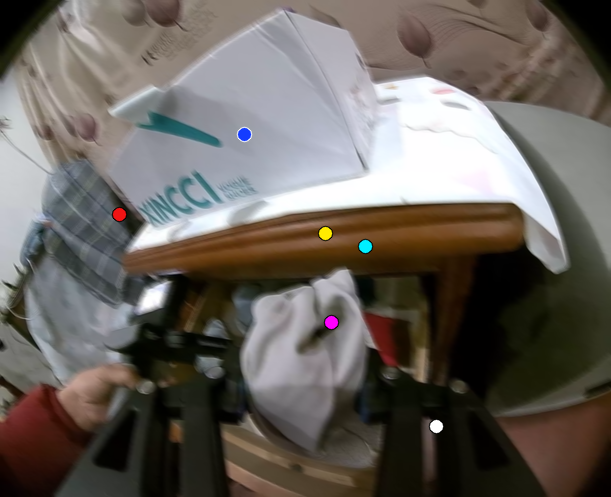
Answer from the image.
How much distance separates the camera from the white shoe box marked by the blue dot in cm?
13.4 cm, roughly.
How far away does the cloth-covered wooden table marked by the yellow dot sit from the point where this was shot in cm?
The depth is 13.3 cm.
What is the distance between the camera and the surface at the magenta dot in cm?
It's 9.5 cm away.
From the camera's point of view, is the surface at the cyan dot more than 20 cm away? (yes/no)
no
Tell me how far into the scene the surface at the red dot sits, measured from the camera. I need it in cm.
84.0 cm.
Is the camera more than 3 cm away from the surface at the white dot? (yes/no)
yes
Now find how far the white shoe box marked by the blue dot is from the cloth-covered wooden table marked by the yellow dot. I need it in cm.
They're about 8.4 cm apart.
